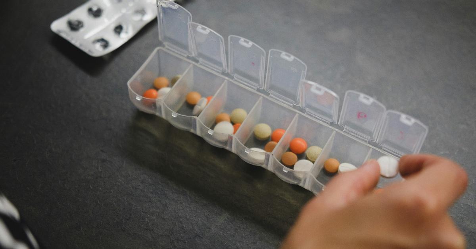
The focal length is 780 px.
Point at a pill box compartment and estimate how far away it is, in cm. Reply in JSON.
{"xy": [310, 138], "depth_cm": 39.2}
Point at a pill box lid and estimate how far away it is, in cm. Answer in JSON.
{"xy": [284, 76], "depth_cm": 38.3}
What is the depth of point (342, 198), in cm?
27.9
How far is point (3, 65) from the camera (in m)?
0.423
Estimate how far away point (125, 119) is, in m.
0.405
